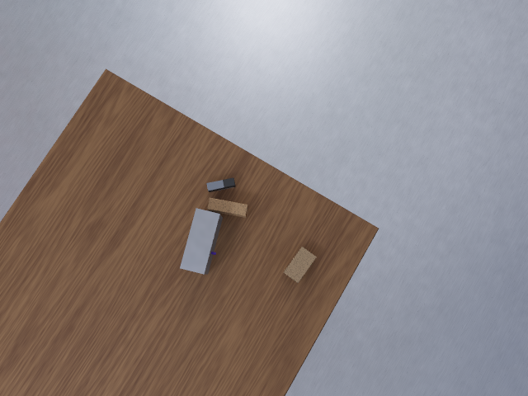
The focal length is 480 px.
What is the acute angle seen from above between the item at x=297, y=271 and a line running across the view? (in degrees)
54 degrees
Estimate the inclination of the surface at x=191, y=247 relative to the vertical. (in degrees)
90 degrees
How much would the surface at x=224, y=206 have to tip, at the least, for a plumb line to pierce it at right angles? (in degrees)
1 degree
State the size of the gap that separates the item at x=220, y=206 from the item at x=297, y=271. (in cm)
12.2 centimeters
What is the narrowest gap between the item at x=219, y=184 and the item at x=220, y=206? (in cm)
1.6 centimeters
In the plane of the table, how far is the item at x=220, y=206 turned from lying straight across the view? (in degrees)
10 degrees
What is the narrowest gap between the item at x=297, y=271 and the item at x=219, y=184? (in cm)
17.8 centimeters
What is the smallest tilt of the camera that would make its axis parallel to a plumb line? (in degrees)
9 degrees
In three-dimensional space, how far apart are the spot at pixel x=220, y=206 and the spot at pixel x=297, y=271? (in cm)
19.3 centimeters
